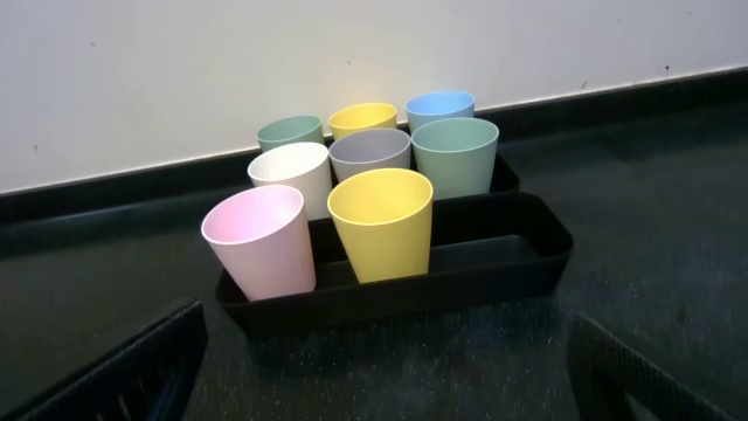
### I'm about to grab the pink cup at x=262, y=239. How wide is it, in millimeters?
Approximately 69 millimeters

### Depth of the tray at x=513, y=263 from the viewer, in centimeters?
Approximately 26.5 centimeters

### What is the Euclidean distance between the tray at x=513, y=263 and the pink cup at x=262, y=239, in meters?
Approximately 0.174 meters

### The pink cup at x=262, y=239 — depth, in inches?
Approximately 10.1 inches

